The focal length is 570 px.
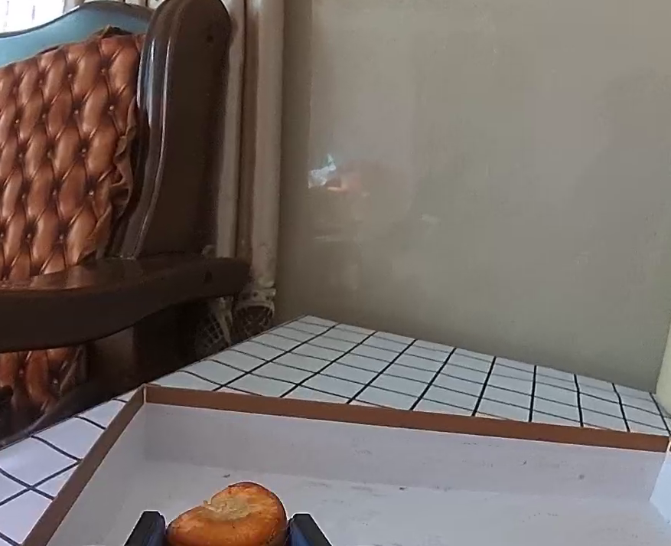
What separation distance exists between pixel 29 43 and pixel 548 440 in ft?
2.74

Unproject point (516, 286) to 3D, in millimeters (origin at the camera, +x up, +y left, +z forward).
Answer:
(-9, -213, 651)

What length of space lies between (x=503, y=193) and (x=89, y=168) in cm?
47.0

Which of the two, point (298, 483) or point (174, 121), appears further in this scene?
point (174, 121)

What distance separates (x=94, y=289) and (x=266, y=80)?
379 mm

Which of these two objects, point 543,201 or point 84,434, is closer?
point 84,434

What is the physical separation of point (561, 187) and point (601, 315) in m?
0.15

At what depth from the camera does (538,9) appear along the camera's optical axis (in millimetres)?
610

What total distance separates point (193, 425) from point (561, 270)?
1.595 feet

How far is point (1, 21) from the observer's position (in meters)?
1.11

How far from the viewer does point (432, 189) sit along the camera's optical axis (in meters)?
0.68

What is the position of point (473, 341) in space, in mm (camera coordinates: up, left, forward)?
(-76, -166, 672)

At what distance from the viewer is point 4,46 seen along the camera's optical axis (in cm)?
75.6

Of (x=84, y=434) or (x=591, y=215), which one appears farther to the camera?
(x=591, y=215)

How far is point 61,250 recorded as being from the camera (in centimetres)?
58.2

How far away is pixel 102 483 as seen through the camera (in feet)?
0.73

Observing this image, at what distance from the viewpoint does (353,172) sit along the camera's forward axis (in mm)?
711

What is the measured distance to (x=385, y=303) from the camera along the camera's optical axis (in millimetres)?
710

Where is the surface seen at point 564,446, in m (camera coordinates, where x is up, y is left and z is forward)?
(-0.094, -0.138, 0.307)

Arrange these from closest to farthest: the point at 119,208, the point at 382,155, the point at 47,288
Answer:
the point at 47,288, the point at 119,208, the point at 382,155

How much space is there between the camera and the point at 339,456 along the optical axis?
0.30 meters

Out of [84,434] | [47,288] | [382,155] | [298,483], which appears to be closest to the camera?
[298,483]

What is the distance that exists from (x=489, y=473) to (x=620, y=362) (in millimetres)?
389
